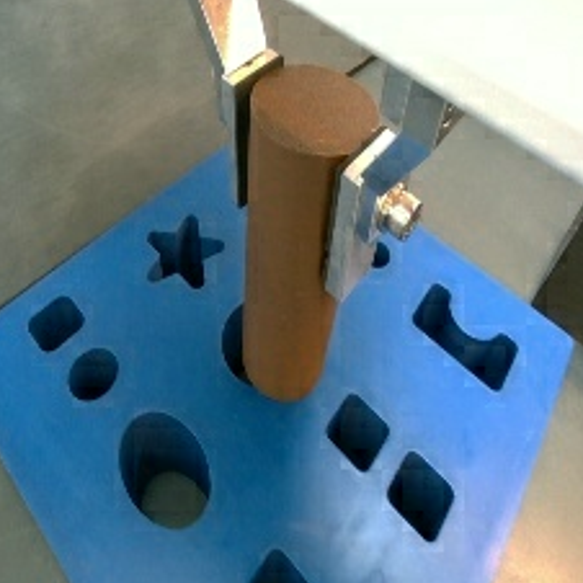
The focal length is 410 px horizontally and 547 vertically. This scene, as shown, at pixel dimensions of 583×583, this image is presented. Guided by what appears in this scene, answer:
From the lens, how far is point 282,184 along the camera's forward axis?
125mm

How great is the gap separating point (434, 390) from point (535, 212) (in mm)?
238

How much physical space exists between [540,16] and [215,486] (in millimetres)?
151

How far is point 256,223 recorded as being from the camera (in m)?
0.14

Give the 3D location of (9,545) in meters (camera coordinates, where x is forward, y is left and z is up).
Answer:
(0.186, 0.138, -0.093)

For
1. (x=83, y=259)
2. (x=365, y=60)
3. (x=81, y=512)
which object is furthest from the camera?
(x=365, y=60)

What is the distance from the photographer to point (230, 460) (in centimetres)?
16.9

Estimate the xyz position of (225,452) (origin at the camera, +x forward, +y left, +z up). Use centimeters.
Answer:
(17.1, 2.8, -5.2)

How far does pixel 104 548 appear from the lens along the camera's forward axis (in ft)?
0.48

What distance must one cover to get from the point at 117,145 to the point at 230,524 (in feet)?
0.75

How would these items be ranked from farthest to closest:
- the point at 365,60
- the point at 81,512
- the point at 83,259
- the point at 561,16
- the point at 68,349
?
the point at 365,60 → the point at 83,259 → the point at 68,349 → the point at 81,512 → the point at 561,16

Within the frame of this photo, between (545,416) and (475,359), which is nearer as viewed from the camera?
(545,416)

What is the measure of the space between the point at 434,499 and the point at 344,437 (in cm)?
4.8

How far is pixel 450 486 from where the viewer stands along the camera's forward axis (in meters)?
0.17

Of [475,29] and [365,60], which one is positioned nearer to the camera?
[475,29]

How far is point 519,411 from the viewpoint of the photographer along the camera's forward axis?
19.7cm

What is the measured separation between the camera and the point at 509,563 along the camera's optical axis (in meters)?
0.21

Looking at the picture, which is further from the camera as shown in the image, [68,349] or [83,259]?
[83,259]

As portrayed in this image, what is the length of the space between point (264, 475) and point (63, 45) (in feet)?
0.85

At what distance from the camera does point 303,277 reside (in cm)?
14.3

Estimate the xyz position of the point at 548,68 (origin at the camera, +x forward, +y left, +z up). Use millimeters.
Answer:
(66, -40, 26)

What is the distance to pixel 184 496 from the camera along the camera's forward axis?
0.21 meters

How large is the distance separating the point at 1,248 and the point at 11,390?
10.7 cm
